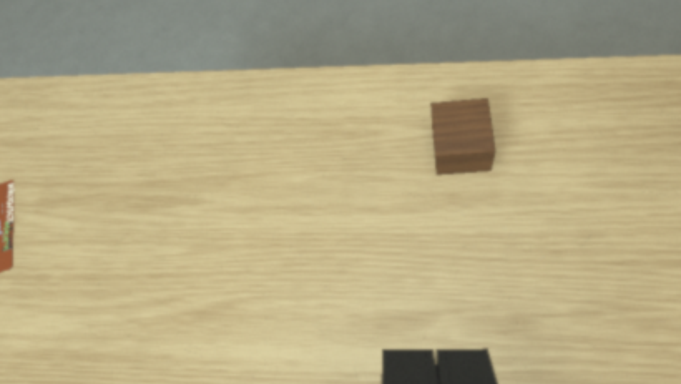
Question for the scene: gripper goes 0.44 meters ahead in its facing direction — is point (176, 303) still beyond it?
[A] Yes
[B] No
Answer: [B]
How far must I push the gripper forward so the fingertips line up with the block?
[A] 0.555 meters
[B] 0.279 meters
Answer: [B]
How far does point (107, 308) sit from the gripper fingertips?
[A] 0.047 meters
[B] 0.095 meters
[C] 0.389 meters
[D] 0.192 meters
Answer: [C]
